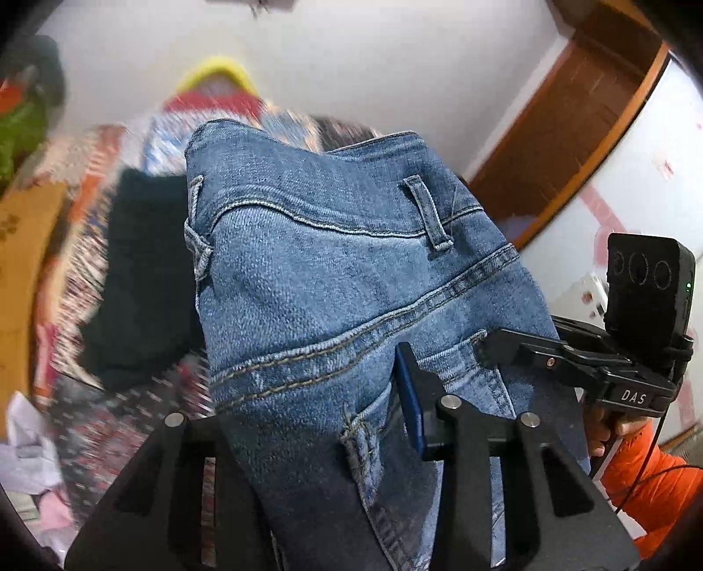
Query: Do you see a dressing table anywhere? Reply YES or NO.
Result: NO
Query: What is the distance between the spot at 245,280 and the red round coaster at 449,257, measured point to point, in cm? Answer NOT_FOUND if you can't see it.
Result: NOT_FOUND
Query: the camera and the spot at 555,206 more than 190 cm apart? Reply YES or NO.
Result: NO
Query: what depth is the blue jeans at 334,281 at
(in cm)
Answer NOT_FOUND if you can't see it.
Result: approximately 11 cm
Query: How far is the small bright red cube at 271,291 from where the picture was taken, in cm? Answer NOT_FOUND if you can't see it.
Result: NOT_FOUND
